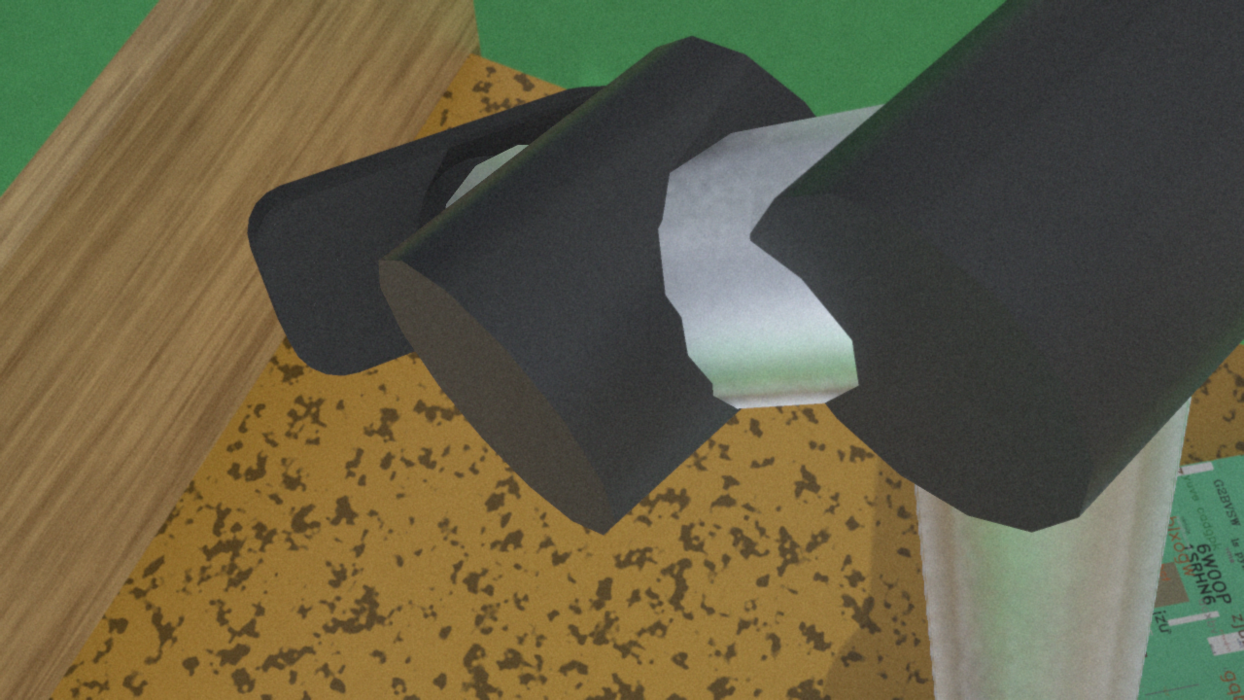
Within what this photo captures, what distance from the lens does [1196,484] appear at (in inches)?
25.99

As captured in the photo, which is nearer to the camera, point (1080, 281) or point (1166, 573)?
point (1080, 281)

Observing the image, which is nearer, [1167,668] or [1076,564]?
[1076,564]

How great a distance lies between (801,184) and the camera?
205 millimetres

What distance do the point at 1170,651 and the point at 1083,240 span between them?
1.670 ft

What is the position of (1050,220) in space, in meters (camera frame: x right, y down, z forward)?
(0.061, -0.019, 0.183)

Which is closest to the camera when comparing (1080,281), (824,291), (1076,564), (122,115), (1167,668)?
(1080,281)

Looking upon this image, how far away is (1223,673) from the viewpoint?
617 millimetres

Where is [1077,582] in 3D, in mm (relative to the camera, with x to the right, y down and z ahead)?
(93, 48, 262)

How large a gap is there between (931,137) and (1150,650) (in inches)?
19.99

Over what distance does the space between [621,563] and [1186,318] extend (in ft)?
1.606

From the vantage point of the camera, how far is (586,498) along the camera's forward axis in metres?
0.250

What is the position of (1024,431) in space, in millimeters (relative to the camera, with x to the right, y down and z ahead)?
(61, 12, 196)

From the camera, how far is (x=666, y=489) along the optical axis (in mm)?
678

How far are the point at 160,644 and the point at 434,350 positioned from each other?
0.446 metres

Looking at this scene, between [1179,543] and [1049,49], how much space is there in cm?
51.4

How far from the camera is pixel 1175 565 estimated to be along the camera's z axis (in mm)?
641

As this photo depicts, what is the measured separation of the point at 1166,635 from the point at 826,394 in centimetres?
46.9

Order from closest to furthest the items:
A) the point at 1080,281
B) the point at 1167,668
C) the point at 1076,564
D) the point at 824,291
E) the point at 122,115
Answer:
the point at 1080,281 → the point at 824,291 → the point at 1076,564 → the point at 122,115 → the point at 1167,668

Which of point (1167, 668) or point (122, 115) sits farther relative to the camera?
point (1167, 668)

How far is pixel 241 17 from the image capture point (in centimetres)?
55.6

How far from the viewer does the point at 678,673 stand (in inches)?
24.99

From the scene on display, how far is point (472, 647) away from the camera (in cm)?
64.0
